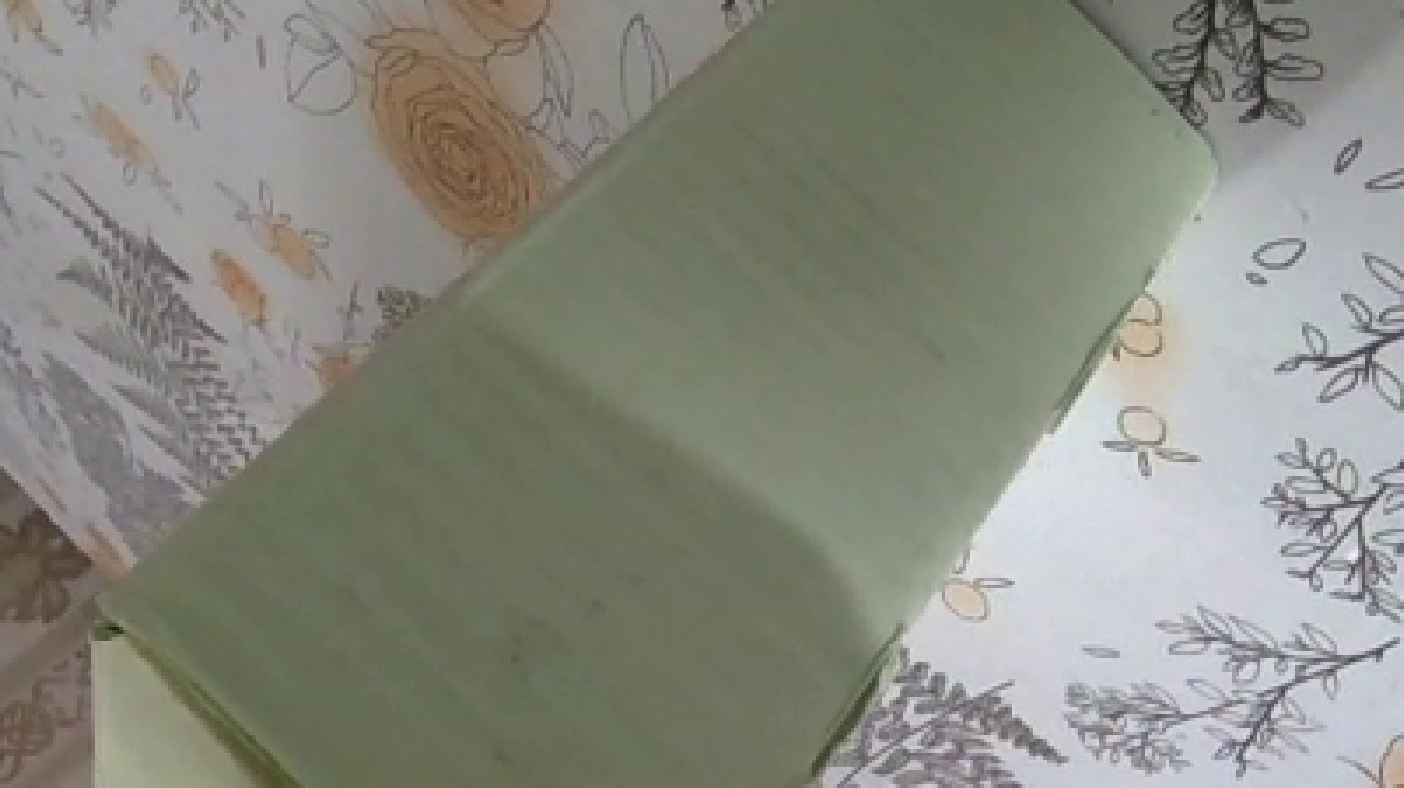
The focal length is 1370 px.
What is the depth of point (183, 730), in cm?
8.5
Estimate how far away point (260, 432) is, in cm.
37.0
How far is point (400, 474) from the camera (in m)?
0.088
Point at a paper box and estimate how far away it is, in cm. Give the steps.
Position in the image: (512, 646)
Edges: (420, 318), (880, 667)
Apparent size = sqrt((880 - 420)^2 + (667 - 318)^2) = 577 px
Physical size ≈ 4.0 cm
Distance from the camera = focal length * physical size / apparent size = 1370 * 4.0 / 577 = 9.5 cm
